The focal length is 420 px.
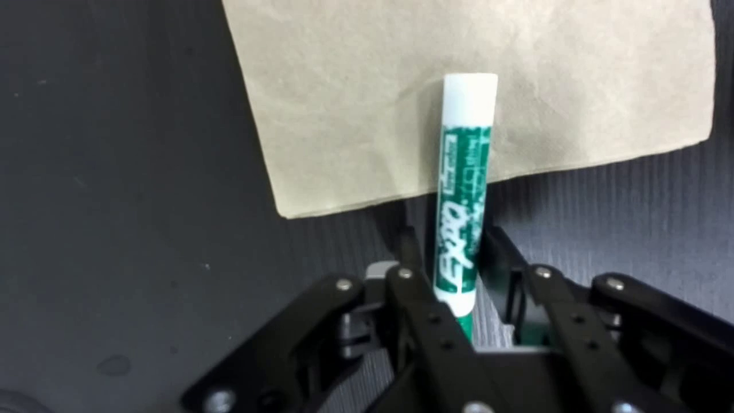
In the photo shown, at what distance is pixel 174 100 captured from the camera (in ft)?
0.544

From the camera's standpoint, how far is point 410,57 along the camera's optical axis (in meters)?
0.152

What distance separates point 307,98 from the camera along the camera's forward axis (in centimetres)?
15.9

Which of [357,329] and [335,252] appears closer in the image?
[357,329]

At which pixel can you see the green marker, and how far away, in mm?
(465, 160), 142 mm

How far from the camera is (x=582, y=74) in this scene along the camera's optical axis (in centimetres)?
14.8

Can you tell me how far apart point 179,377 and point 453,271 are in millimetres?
143

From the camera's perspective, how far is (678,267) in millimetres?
165

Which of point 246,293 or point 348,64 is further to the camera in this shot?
point 246,293

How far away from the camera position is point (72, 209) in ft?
0.602

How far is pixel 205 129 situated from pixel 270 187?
1.35 inches

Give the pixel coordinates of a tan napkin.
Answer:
[344,132]

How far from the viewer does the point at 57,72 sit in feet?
0.550

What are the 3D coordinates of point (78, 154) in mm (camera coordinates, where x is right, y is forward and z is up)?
(-122, 176, 23)

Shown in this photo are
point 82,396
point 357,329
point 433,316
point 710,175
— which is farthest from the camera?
point 82,396

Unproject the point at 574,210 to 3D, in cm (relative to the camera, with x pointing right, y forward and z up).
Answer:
(7.9, 16.2, -0.1)

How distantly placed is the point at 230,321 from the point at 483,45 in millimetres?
156

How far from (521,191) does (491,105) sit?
0.040 meters

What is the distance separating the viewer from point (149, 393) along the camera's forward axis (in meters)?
0.206
